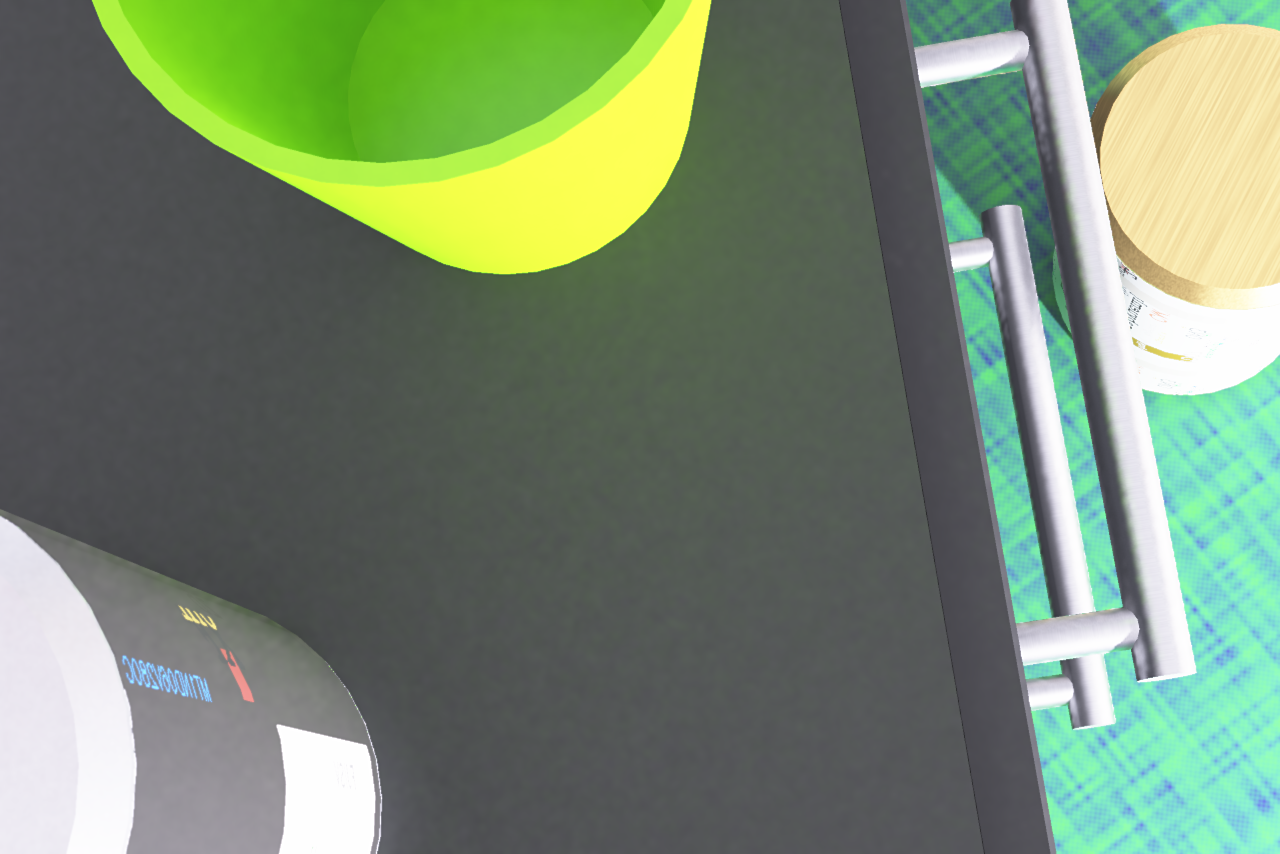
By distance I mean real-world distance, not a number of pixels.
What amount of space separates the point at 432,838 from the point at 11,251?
0.118 metres

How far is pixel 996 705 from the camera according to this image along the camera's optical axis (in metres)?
0.351

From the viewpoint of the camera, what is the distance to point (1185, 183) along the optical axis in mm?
549

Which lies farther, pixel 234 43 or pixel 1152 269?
pixel 1152 269

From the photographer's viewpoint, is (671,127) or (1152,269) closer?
(671,127)

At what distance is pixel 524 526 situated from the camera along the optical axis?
0.345 meters

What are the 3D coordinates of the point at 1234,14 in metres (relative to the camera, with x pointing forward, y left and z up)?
(0.670, -0.179, 0.124)

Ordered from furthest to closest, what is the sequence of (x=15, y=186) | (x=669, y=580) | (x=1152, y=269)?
(x=1152, y=269), (x=15, y=186), (x=669, y=580)

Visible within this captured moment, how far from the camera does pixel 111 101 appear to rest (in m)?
0.366

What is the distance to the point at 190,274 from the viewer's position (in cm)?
35.9

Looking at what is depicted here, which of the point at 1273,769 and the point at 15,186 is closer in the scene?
the point at 15,186

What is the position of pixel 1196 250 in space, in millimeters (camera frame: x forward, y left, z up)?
(546, -136, 43)

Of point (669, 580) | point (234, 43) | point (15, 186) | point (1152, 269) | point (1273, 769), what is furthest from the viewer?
point (1273, 769)

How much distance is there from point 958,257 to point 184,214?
10.49 inches

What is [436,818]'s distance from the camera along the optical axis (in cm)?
33.8

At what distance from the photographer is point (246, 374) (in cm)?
35.5

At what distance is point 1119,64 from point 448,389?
0.379 metres

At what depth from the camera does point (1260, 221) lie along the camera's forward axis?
54.5 centimetres

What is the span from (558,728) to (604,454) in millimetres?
43

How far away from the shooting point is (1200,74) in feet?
1.818

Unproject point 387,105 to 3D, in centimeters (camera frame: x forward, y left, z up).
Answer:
(35.7, 4.0, 5.2)

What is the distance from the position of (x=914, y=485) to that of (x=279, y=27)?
11.8 cm

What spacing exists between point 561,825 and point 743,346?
0.079 metres
